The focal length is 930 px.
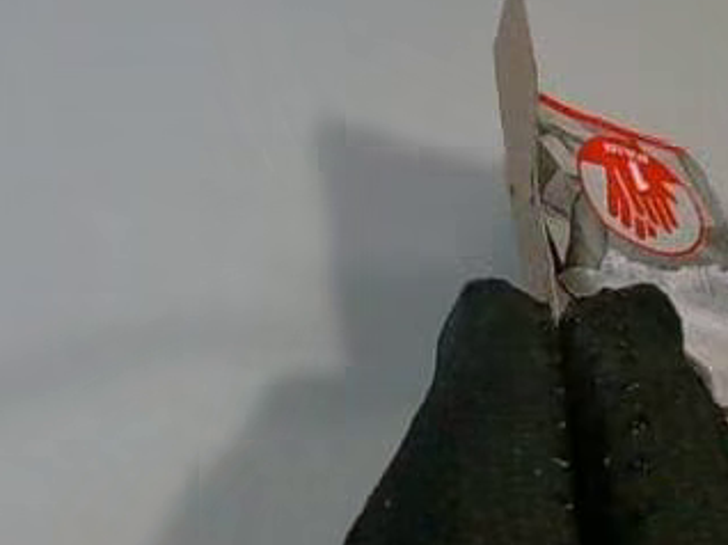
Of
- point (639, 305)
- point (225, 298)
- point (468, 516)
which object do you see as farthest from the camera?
point (225, 298)

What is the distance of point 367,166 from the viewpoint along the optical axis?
157mm

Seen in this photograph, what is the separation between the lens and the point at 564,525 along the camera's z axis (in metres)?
0.06

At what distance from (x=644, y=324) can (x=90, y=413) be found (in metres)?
0.06

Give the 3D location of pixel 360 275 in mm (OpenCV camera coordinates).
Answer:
(0, 0, 139)

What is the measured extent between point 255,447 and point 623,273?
64 millimetres

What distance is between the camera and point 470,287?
3.84 inches

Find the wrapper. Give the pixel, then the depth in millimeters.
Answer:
(665, 257), 149 millimeters

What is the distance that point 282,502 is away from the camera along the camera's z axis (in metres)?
0.11

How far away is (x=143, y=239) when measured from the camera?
0.13m

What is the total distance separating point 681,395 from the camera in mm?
71

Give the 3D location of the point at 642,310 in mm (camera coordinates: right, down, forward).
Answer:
(27, 4, 86)

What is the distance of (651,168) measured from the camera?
0.541ft

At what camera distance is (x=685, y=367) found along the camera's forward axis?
0.08 m

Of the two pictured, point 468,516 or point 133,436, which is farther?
point 133,436

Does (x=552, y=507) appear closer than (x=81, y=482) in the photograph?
Yes

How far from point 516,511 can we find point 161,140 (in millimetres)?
101

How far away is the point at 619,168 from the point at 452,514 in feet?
0.37
